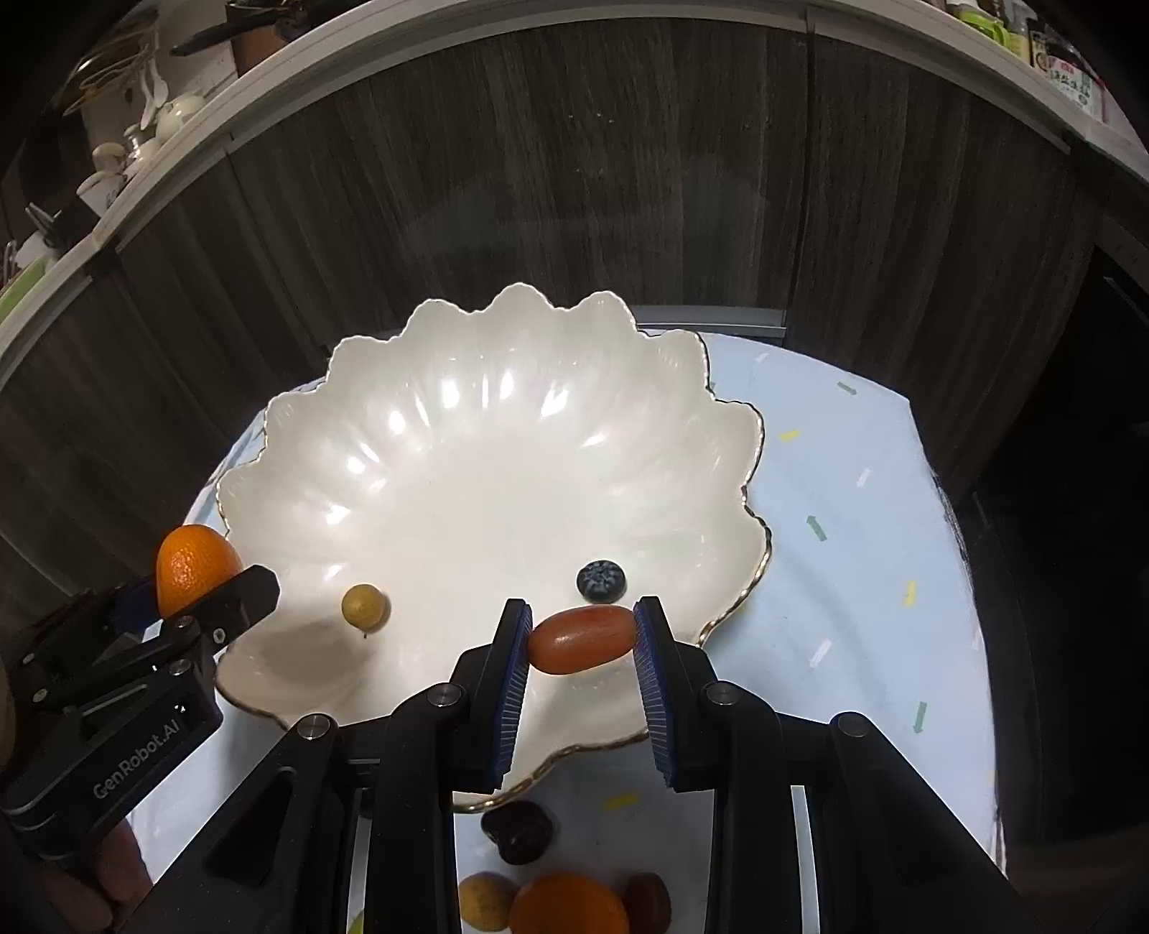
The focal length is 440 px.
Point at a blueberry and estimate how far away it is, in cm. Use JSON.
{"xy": [602, 580], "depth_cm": 19.4}
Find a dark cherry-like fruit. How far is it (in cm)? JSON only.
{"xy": [518, 832], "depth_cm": 13.2}
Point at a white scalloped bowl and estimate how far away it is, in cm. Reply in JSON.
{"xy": [503, 460], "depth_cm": 26.2}
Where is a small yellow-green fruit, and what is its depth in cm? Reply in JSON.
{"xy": [365, 606], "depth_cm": 19.7}
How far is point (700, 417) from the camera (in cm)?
20.4
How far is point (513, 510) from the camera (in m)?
0.24
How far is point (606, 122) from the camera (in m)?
0.28
